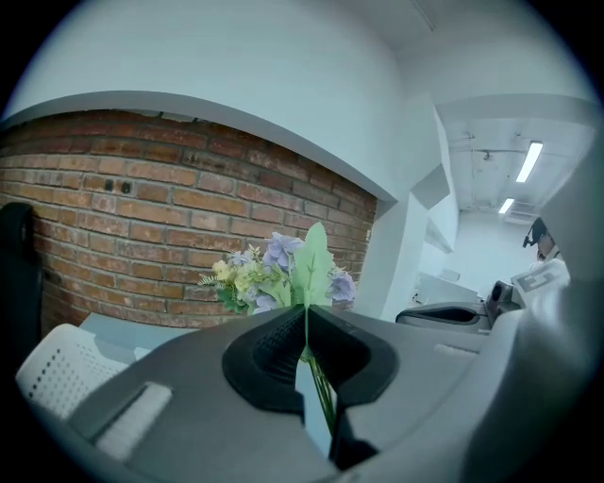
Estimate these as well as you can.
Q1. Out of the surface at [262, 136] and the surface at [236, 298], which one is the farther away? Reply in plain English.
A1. Out of the surface at [262, 136] and the surface at [236, 298], the one further from the camera is the surface at [262, 136].

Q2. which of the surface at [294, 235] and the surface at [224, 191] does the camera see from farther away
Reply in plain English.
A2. Of the surface at [294, 235] and the surface at [224, 191], the more distant from the viewpoint is the surface at [294, 235].

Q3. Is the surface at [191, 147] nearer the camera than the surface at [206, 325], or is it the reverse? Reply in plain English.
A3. For the surface at [191, 147] versus the surface at [206, 325], closer to the camera is the surface at [191, 147].

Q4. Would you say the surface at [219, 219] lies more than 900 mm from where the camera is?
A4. No

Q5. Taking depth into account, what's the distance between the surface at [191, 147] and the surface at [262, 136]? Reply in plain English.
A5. A straight line from the surface at [191, 147] to the surface at [262, 136] would be 215 mm long.

